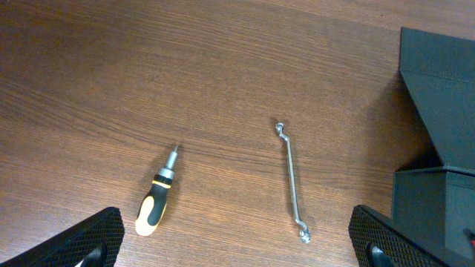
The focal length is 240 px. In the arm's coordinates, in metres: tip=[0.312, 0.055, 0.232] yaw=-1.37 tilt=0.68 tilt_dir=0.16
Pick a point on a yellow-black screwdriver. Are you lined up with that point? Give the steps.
Yellow-black screwdriver: pixel (157, 202)
Where the gripper would land if it went straight down: (230, 197)
Error right in the picture ≈ -0.091 m
Error up in the picture ≈ -0.006 m
Picture right, in the arm's axes = (cos(yaw), sin(yaw)) = (cos(-1.37), sin(-1.37)) = (0.199, -0.980)
Picture up, in the arm's axes = (-sin(yaw), cos(yaw)) = (0.980, 0.199)
Move = error right · picture right + error up · picture up = -0.091 · (0.199, -0.980) + (-0.006) · (0.980, 0.199) = (-0.024, 0.088) m
Goal = tip + move = (0.312, 0.055) + (-0.024, 0.088) = (0.288, 0.143) m
Length of the move = √((-0.024)² + 0.088²) = 0.091 m
Lined up (within 0.02 m)? 0.091 ≥ 0.02, so no
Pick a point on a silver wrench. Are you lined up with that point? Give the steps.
Silver wrench: pixel (292, 182)
Where the gripper would land if it went straight down: (230, 197)
Error right in the picture ≈ 0.083 m
Error up in the picture ≈ 0.023 m
Picture right, in the arm's axes = (cos(yaw), sin(yaw)) = (cos(-1.37), sin(-1.37)) = (0.199, -0.980)
Picture up, in the arm's axes = (-sin(yaw), cos(yaw)) = (0.980, 0.199)
Move = error right · picture right + error up · picture up = 0.083 · (0.199, -0.980) + 0.023 · (0.980, 0.199) = (0.039, -0.077) m
Goal = tip + move = (0.312, 0.055) + (0.039, -0.077) = (0.351, -0.022) m
Length of the move = √(0.039² + (-0.077)²) = 0.086 m
Lined up (within 0.02 m)? 0.086 ≥ 0.02, so no
